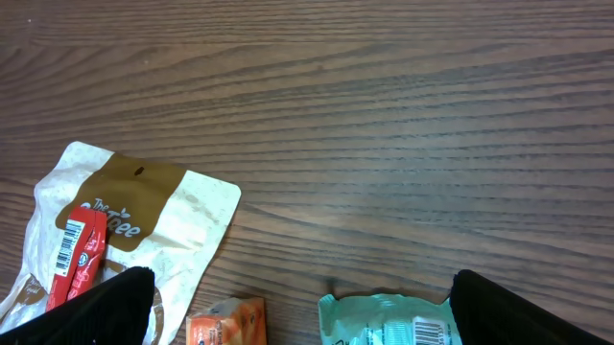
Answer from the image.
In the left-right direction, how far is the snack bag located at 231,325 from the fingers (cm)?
3.5 centimetres to the left to line up with the snack bag located at 231,325.
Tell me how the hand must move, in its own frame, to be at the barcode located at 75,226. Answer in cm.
In the end effector's own frame, reaching the barcode located at 75,226 takes a move of 14.4 centimetres to the left, 4.1 centimetres down and 8.9 centimetres forward.
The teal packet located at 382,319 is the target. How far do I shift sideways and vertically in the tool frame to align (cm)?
The sideways and vertical offset from the gripper's axis to the teal packet located at 382,319 is 4.1 centimetres to the right and 6.9 centimetres down.
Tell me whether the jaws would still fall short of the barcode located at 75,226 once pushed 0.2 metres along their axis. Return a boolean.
false
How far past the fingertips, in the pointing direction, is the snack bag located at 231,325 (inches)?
1.3 inches from the fingertips.
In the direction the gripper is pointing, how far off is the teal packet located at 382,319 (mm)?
45 millimetres along the approach axis.
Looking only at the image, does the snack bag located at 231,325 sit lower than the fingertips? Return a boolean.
True.
